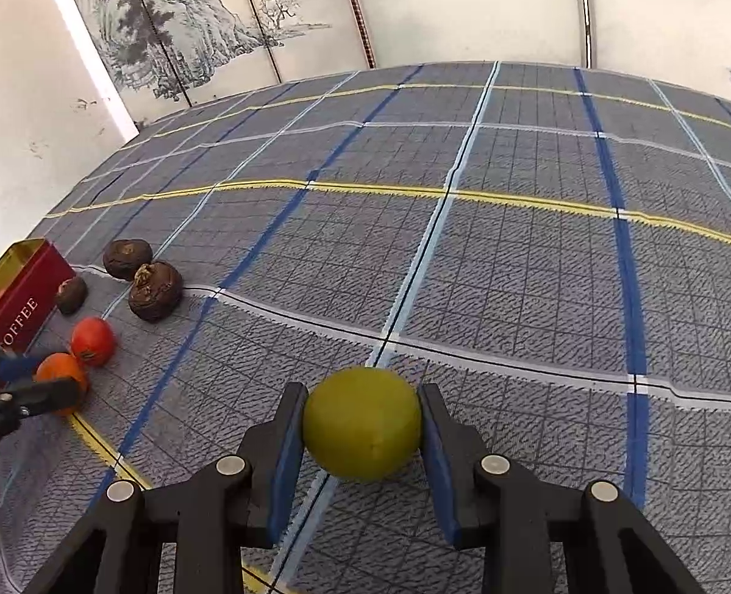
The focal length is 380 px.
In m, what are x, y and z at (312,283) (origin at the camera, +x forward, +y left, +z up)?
(0.193, 0.027, 0.007)

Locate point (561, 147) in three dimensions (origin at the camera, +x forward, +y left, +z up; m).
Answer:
(0.230, -0.142, 0.108)

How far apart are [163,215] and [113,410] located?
0.21m

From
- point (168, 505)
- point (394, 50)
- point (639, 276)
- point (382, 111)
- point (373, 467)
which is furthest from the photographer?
point (394, 50)

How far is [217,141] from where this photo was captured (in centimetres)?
41.6

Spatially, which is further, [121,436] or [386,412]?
[121,436]

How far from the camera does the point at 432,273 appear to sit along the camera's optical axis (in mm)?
177

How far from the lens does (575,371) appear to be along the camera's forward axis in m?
0.13

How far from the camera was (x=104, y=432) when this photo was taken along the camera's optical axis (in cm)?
15.6

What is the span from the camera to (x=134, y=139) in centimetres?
64.6

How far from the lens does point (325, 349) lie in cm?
16.3

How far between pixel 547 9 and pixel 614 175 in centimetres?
60.6

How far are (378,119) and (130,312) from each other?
0.27 metres

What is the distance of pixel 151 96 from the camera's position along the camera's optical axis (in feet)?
4.32

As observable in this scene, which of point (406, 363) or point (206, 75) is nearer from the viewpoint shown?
point (406, 363)

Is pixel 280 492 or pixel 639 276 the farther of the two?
pixel 639 276

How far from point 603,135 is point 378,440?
28.5cm

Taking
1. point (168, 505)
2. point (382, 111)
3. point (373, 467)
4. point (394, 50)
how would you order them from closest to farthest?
point (168, 505)
point (373, 467)
point (382, 111)
point (394, 50)

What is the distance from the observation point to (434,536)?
10.1 centimetres

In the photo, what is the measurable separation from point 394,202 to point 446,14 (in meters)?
0.67

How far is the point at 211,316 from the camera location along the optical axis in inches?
7.61

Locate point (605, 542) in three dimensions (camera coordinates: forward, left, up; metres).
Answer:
(0.049, -0.045, -0.046)

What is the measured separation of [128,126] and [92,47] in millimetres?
497
